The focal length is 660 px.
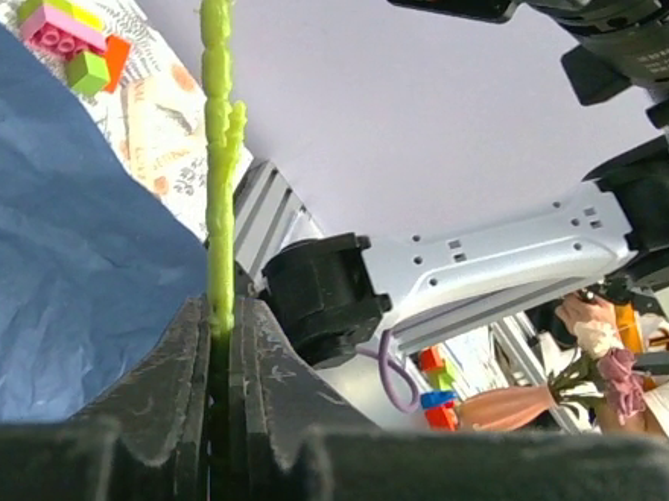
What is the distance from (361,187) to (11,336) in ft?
1.652

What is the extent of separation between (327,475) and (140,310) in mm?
438

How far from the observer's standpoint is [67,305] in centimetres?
40.9

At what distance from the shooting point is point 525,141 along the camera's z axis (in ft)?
2.456

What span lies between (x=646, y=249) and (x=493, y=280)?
0.357 feet

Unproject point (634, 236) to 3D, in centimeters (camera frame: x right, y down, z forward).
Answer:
(20.8, -1.1, 49.4)

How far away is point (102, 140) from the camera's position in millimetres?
499

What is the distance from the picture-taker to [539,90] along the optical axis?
28.17 inches

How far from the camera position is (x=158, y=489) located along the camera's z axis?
43 millimetres

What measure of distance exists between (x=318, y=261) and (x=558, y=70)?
1.282ft

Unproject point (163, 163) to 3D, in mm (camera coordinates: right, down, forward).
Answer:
(-160, -82, 593)

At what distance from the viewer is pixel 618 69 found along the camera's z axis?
10.30 inches

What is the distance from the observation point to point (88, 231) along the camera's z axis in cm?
44.7

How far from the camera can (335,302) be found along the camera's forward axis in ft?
1.481

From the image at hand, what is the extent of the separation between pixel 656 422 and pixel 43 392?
149.1 cm

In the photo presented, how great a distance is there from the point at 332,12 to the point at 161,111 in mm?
212

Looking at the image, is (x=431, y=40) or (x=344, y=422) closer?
(x=344, y=422)

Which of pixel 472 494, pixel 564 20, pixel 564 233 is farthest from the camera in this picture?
pixel 564 233

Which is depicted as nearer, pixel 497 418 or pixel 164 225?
pixel 164 225

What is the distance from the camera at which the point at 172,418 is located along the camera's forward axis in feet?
0.255

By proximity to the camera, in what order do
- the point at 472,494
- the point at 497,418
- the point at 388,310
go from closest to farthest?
the point at 472,494 → the point at 388,310 → the point at 497,418

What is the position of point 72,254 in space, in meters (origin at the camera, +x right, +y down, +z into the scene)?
(-0.180, 0.003, 0.428)
